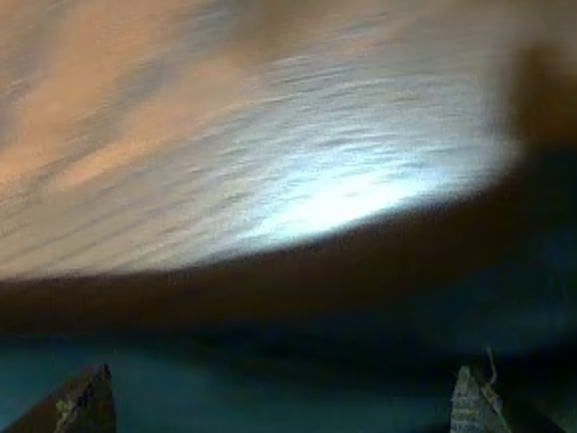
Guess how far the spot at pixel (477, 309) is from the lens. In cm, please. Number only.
14.2
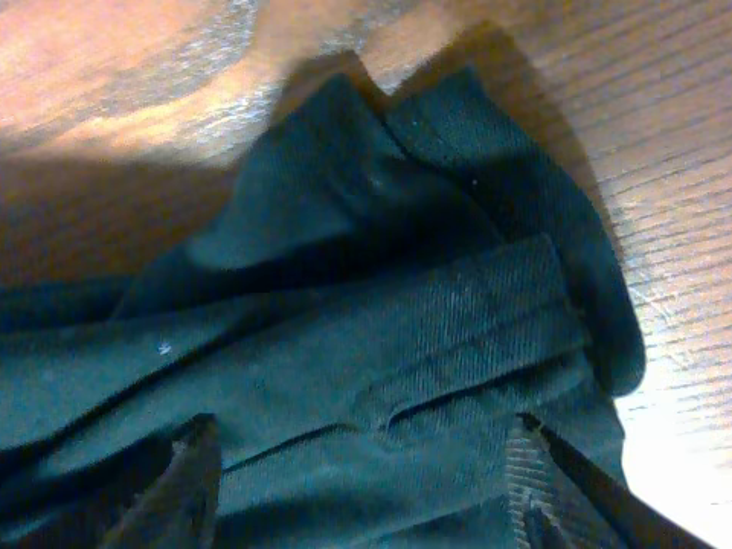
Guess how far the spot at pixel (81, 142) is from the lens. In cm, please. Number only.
13.7
